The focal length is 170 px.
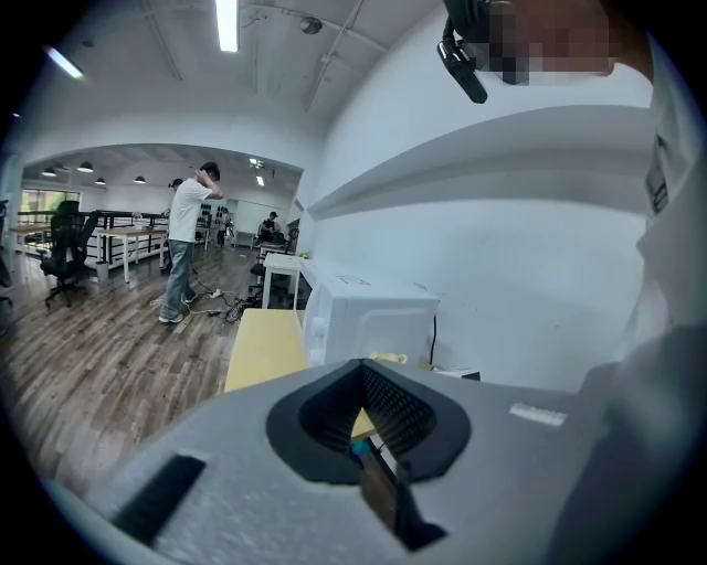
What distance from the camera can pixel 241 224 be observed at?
4321 mm

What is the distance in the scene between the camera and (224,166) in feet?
12.098

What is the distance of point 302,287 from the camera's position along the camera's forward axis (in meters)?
0.556

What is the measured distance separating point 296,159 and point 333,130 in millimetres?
696

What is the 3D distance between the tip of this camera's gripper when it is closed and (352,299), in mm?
183

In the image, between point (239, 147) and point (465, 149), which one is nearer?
point (465, 149)

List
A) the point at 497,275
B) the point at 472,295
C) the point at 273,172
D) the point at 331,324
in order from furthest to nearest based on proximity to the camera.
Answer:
the point at 273,172
the point at 472,295
the point at 497,275
the point at 331,324

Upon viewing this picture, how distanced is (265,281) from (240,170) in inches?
193.27

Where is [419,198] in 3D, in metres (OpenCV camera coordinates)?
(0.281, -0.373, 0.681)

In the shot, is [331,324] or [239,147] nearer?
[331,324]

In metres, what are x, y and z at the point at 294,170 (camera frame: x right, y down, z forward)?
(-1.011, -1.790, 2.322)

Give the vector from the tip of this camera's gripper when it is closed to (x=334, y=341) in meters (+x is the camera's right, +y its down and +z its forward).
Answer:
(-0.050, 0.060, 0.187)

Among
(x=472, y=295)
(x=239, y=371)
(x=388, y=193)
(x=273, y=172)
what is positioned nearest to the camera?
(x=239, y=371)

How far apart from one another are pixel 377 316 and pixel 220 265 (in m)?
4.591

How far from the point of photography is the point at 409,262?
703mm

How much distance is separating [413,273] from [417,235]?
0.163 m

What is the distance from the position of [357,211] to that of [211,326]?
188.6 cm

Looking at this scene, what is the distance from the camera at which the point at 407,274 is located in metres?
0.709

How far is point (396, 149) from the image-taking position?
0.584m

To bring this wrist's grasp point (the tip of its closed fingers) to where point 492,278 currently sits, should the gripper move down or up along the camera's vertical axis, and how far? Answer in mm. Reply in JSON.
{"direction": "up", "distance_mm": 59}

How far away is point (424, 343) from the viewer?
0.433 metres

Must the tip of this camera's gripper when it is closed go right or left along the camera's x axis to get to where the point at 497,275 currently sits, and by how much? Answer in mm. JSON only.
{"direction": "right", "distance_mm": 393}

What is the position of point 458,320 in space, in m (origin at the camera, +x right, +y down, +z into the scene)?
(0.330, 0.130, 0.482)

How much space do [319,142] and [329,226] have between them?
68.45 inches

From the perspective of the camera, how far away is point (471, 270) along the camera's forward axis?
466mm

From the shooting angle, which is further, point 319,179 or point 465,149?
point 319,179

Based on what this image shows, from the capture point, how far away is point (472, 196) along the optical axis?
1.525 ft
